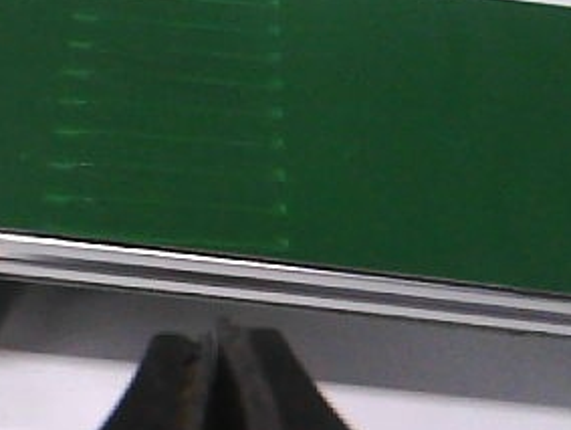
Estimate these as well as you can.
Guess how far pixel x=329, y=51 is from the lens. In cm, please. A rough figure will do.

about 39 cm

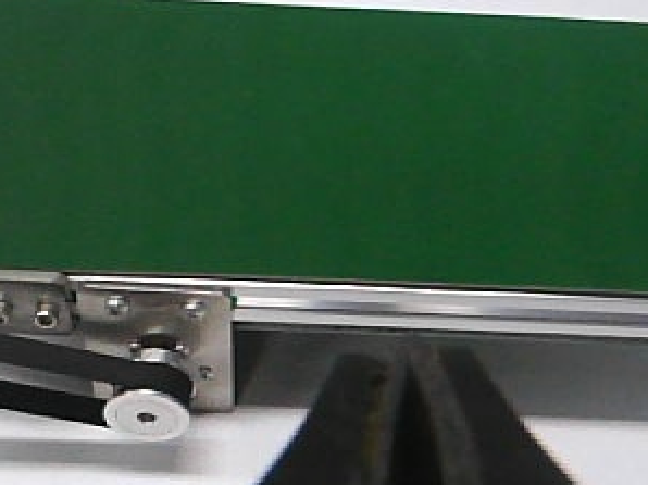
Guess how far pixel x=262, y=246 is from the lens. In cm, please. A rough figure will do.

about 36 cm

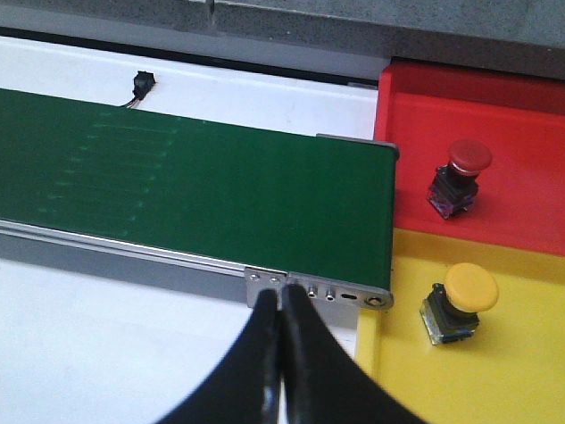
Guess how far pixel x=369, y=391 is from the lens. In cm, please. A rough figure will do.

about 7 cm

